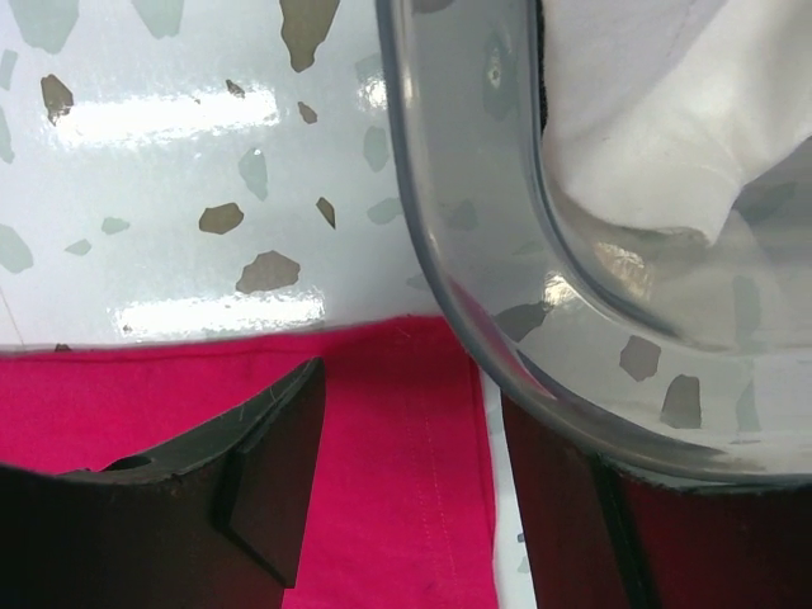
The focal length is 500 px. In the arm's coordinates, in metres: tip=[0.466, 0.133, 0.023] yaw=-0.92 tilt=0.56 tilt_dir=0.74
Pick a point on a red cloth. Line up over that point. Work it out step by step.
Red cloth: at (401, 519)
Spot straight below the gripper: (413, 360)
Error right in the image ≈ -0.005 m
Error up in the image ≈ -0.066 m
Image right, in the arm's axes = (cos(yaw), sin(yaw)) = (cos(-0.92), sin(-0.92)) = (0.606, -0.796)
Image up, in the arm's axes = (-sin(yaw), cos(yaw)) = (0.796, 0.606)
Move = error right · image right + error up · image up = -0.005 · (0.606, -0.796) + (-0.066) · (0.796, 0.606) = (-0.056, -0.036) m
Goal = tip + move = (0.466, 0.133) + (-0.056, -0.036) = (0.410, 0.097) m
Length of the move = √((-0.056)² + (-0.036)²) = 0.067 m
Lined up to begin with (within 0.02 m)? 0.067 ≥ 0.02, so no
